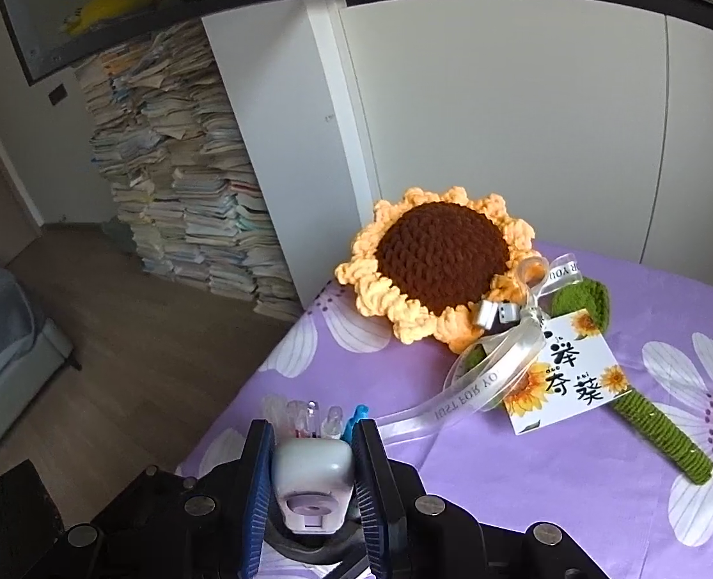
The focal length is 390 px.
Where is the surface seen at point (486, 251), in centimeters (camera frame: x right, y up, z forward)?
(12.3, 3.7, 35.6)

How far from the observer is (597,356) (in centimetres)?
28.0

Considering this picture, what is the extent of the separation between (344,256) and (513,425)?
632 millimetres

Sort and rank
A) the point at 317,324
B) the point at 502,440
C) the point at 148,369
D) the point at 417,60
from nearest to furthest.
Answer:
1. the point at 502,440
2. the point at 317,324
3. the point at 417,60
4. the point at 148,369

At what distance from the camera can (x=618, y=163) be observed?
50.7 centimetres

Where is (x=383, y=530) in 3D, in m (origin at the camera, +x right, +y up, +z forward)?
(0.007, -0.049, 0.070)

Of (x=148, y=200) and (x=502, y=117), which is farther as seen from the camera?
(x=148, y=200)

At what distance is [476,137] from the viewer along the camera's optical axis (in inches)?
24.00

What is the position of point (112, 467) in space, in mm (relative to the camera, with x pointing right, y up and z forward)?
(-673, -488, 863)

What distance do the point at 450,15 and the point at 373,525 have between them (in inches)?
25.29

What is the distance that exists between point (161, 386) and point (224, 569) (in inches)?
47.30

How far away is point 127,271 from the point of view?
1.703 m

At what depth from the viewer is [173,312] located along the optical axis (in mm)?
1369

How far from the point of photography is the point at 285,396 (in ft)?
1.140

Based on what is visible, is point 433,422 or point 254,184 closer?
point 433,422

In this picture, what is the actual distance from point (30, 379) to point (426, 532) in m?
1.490

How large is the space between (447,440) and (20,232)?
395.0 centimetres

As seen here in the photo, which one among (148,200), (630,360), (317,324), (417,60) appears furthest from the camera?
(148,200)

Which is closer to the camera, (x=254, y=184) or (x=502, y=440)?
(x=502, y=440)

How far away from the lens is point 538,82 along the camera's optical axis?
1.629 feet

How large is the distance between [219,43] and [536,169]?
60.8 centimetres

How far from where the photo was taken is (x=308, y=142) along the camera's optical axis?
694mm

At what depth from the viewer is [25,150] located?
84.08 inches
